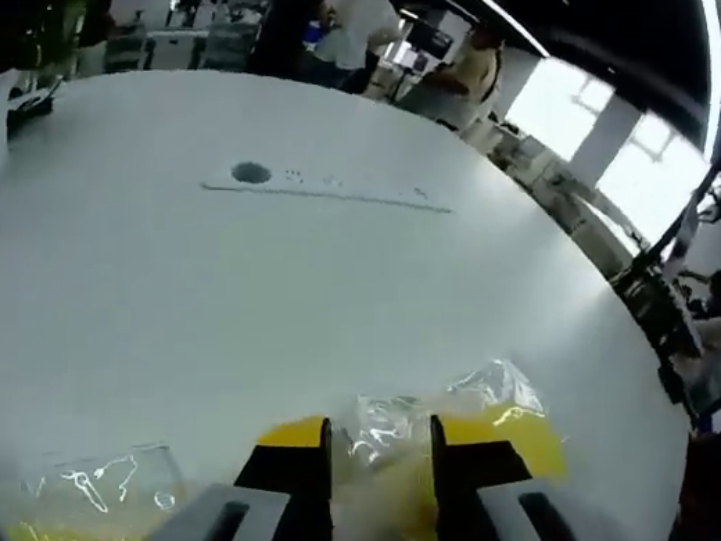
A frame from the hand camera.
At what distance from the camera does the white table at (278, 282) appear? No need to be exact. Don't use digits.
Eight inches

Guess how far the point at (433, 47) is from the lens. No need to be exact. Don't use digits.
One hundred five inches

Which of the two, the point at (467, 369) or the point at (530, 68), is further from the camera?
The point at (530, 68)

